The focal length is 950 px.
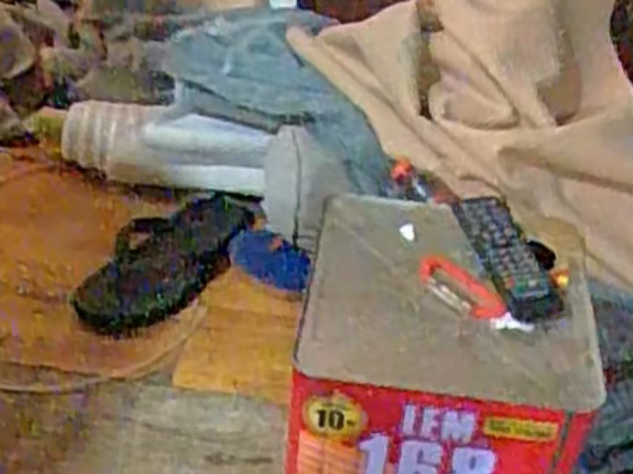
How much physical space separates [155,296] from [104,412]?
0.19m

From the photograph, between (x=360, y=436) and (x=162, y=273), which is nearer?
(x=360, y=436)

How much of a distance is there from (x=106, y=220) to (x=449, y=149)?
395 mm

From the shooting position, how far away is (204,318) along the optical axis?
3.301 ft

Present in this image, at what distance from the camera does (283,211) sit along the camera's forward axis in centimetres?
117.2

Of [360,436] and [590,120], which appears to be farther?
[590,120]

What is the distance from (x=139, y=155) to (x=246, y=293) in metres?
0.23

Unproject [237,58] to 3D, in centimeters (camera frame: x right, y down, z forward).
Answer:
(-9.0, -20.4, 109.5)

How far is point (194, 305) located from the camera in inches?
39.91

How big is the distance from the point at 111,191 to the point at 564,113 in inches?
21.13

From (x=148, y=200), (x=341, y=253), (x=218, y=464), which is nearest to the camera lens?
(x=341, y=253)

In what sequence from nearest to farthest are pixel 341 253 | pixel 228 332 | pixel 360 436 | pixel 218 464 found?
pixel 360 436 < pixel 341 253 < pixel 218 464 < pixel 228 332

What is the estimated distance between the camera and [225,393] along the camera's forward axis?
3.116 ft

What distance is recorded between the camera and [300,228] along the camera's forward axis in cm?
107.1

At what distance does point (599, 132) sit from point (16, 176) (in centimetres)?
63.4

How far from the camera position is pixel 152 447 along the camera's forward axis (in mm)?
926

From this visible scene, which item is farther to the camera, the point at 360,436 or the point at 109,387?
the point at 109,387

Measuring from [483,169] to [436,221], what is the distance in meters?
0.27

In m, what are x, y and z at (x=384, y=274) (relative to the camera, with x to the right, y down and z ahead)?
(0.055, 0.031, 0.765)

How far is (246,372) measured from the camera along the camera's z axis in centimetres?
96.2

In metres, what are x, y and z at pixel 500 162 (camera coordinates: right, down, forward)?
(0.197, -0.080, 1.012)

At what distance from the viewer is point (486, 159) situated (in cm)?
101.6

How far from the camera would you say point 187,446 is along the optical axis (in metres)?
0.91
